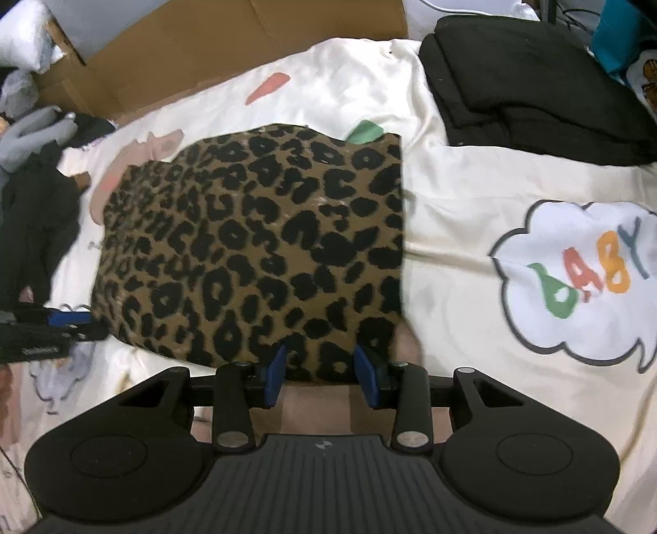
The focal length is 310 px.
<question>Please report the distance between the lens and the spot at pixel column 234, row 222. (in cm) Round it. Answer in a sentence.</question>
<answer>From where the picture was taken, the spot at pixel column 234, row 222 is about 21 cm away.</answer>
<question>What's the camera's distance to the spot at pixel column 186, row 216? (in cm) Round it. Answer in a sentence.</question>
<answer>The camera is separated from the spot at pixel column 186, row 216 by 23 cm.</answer>
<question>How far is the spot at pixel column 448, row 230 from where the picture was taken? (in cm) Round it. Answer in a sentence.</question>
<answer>In this image, the depth of the spot at pixel column 448, row 230 is roughly 19 cm.</answer>
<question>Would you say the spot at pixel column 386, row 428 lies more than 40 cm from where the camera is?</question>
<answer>Nope.</answer>
